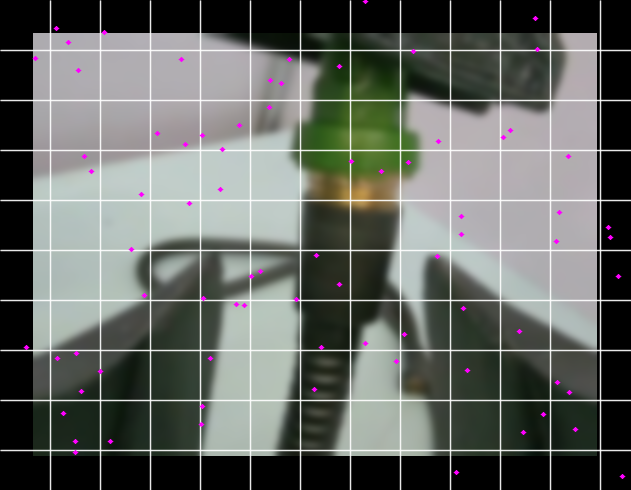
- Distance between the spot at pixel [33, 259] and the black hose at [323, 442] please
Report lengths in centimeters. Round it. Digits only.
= 48
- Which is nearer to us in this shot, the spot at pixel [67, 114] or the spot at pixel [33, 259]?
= spot at pixel [33, 259]
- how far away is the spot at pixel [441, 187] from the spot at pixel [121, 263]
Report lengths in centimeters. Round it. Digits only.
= 41
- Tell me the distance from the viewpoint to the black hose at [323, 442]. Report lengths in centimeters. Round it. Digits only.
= 14
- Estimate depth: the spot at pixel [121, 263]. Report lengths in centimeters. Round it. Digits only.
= 57
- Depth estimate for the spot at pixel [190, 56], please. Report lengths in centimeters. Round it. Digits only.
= 77
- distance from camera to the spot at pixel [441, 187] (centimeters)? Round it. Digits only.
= 77
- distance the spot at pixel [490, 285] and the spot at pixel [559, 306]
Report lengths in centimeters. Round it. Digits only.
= 8
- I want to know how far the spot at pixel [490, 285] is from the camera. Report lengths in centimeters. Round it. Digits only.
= 70
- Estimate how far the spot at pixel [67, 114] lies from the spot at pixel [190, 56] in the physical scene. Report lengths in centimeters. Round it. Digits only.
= 18
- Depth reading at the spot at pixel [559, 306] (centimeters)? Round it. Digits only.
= 70
